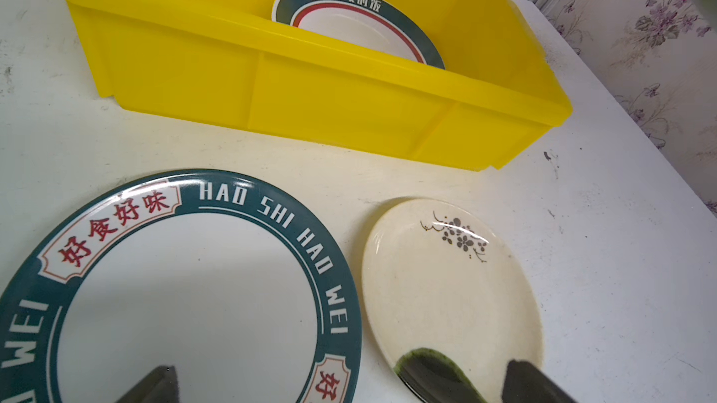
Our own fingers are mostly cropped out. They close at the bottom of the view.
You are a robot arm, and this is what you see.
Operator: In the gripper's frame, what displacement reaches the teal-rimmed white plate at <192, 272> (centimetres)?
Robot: 9.0 left; 4.6 down; 10.1 forward
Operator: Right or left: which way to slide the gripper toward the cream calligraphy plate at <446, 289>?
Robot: right
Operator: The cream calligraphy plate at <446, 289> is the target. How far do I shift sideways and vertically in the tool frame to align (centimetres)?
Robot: 8.2 right; 9.7 down
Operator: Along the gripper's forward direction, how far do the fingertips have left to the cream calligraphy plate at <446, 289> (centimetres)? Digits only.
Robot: 14.3
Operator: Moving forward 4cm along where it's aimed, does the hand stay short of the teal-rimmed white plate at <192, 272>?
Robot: Yep.
